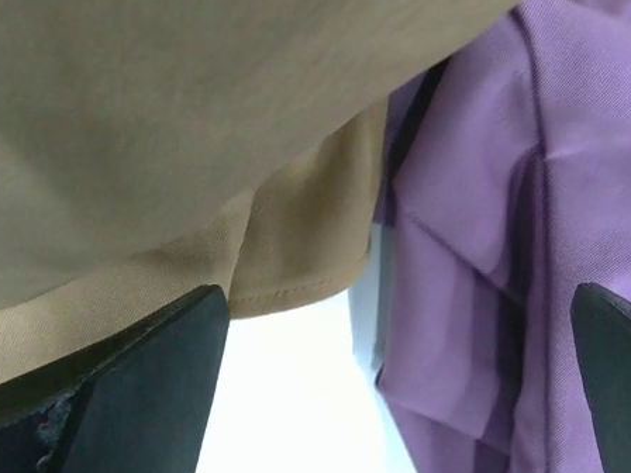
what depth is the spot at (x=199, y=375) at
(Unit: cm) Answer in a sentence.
The distance from the camera to the spot at (x=199, y=375) is 13.5 centimeters.

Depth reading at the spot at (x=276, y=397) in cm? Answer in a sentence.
The camera sees the spot at (x=276, y=397) at a depth of 21.0 centimeters.

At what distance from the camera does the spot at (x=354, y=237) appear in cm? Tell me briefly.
The spot at (x=354, y=237) sits 18.4 centimeters from the camera.

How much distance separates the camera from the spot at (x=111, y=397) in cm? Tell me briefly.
The camera depth at the spot at (x=111, y=397) is 9.7 centimeters.

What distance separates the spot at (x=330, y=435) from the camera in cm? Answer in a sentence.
The camera sees the spot at (x=330, y=435) at a depth of 21.8 centimeters.

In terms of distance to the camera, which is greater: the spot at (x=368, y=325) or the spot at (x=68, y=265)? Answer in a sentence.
As for the spot at (x=368, y=325) and the spot at (x=68, y=265), the farther away is the spot at (x=368, y=325).

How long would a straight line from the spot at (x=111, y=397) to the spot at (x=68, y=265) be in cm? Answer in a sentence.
The real-world distance between the spot at (x=111, y=397) and the spot at (x=68, y=265) is approximately 7.7 centimeters.

